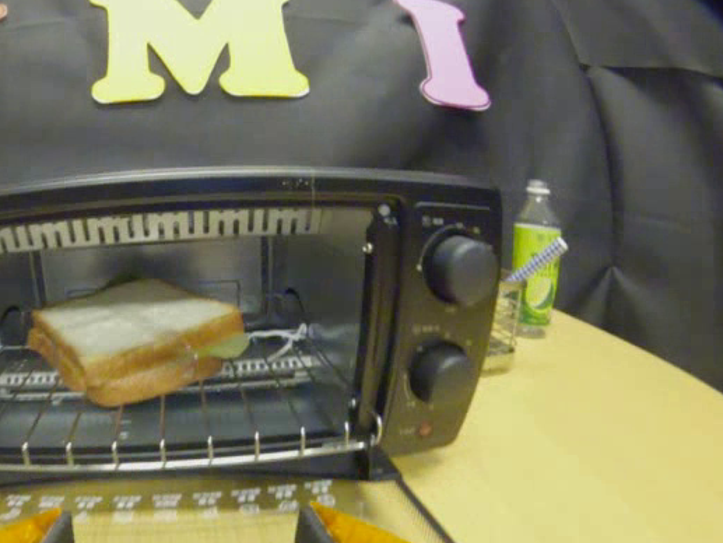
> Which is more close to camera, the toaster oven located at 176,321 or point 178,108? Reply in plain English.
Between the toaster oven located at 176,321 and point 178,108, the one that comes first in depth is the toaster oven located at 176,321.
> Looking at this photo, what's the depth of point 418,268? Reply in plain English.
The distance between the lens and point 418,268 is 21.8 cm.
> distance from point 527,170 to the toaster oven located at 176,321? Reply in plain English.
The straight-line distance between point 527,170 and the toaster oven located at 176,321 is 89.1 cm.
> the depth at point 285,468? Reply in plain English.
Point 285,468 appears at a camera distance of 22.7 cm.
> Depth of point 434,517 from the viewer? Reply in plain English.
Looking through the camera, point 434,517 is about 21.2 cm away.
